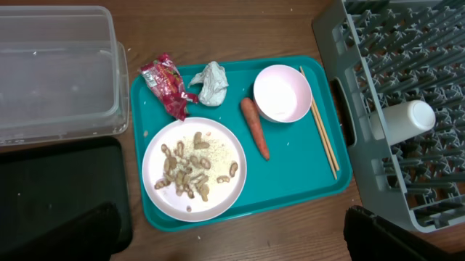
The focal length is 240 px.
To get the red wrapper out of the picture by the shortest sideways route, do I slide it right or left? left
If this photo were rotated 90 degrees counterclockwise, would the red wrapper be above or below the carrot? below
